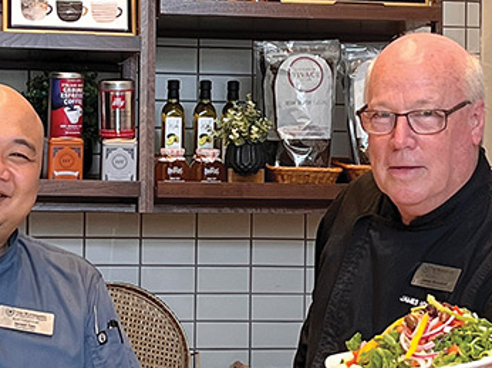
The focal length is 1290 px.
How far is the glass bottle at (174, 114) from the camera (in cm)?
323.8
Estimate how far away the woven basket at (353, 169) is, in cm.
322.7
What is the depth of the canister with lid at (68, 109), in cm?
314.8
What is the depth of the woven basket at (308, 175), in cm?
320.1
